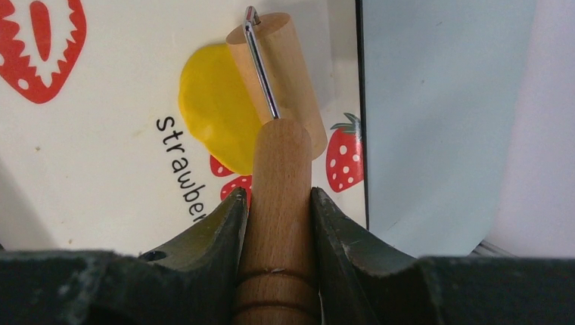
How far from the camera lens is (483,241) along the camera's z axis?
714mm

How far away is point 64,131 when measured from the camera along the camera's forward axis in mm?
165

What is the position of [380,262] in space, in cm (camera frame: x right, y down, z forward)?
(1.9, 2.1, 6.9)

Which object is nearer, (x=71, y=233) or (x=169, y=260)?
(x=169, y=260)

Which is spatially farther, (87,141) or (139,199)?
(139,199)

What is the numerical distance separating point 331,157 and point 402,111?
4.15 inches

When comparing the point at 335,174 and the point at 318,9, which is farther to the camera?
the point at 335,174

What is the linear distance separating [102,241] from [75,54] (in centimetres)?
11.1

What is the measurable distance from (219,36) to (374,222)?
286 millimetres

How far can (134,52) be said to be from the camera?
17.2 cm

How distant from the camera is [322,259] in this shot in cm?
10.3

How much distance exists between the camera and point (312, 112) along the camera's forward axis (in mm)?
208

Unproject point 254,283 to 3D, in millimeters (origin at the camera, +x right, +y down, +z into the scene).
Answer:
(-10, 36, 98)

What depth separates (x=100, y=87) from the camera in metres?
0.17

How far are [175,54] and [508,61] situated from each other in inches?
18.63

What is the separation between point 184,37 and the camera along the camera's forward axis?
18.5 cm

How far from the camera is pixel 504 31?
0.42 m

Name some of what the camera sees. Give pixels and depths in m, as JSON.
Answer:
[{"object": "strawberry-print tray", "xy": [91, 171], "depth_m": 0.180}, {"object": "roller barrel", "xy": [287, 58], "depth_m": 0.178}, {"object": "dough", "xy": [214, 106], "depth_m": 0.206}]
